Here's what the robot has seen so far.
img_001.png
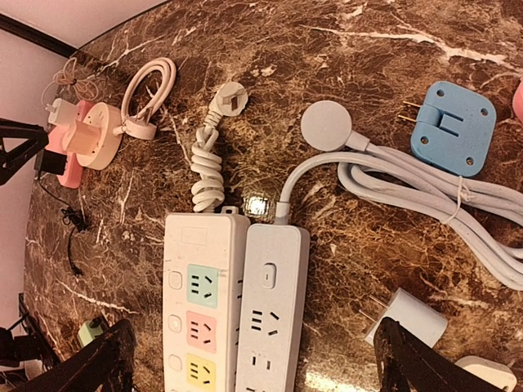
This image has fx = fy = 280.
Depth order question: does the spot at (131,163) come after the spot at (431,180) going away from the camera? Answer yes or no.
Yes.
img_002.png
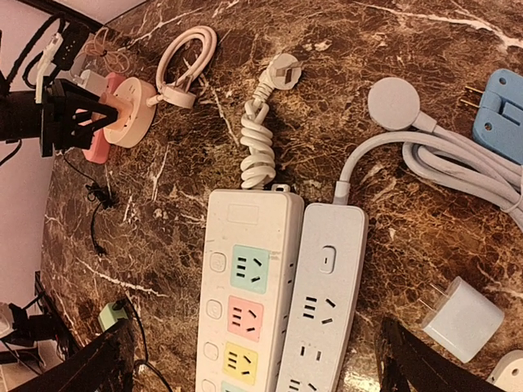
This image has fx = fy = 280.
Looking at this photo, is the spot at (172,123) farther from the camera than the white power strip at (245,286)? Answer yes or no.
Yes.
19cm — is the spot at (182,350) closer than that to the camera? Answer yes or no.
No.
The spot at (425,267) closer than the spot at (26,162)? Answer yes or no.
Yes.
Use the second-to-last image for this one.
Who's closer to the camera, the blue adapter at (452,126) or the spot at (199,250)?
The blue adapter at (452,126).
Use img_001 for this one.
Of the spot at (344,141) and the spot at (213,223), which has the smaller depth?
The spot at (344,141).
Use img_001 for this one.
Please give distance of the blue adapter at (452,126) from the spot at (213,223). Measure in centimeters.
Approx. 19.6cm.
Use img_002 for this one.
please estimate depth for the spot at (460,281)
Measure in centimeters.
Approx. 13.7cm.
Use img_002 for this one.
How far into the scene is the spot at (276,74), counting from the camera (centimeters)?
Approx. 22.6cm.
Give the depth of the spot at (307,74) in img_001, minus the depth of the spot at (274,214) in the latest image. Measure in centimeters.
3.3cm.
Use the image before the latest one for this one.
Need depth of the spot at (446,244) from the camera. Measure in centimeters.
Approx. 16.3cm.
